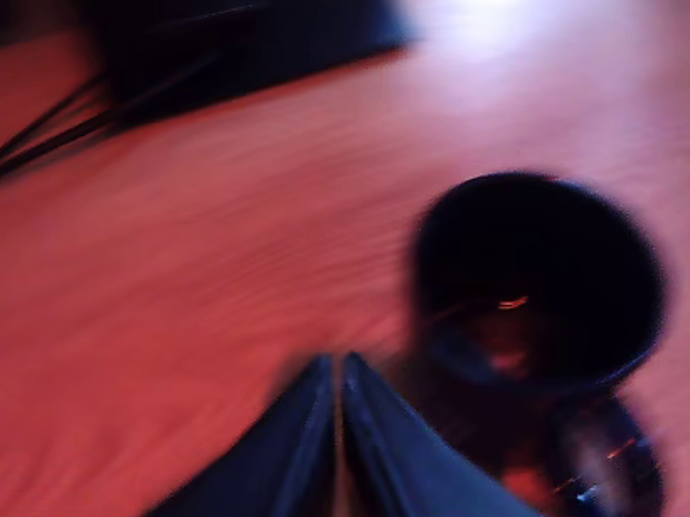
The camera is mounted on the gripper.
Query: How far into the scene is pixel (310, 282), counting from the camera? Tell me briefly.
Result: I'd say 36.8 cm.
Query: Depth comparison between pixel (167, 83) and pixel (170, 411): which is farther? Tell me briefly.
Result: My answer is pixel (167, 83).
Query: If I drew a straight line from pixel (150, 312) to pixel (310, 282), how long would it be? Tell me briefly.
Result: Somewhere around 7.8 cm.
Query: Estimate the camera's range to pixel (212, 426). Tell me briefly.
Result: About 33.4 cm.
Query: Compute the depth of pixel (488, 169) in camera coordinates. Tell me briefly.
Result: About 39.9 cm.
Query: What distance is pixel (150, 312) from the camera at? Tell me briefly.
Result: 36.2 cm.
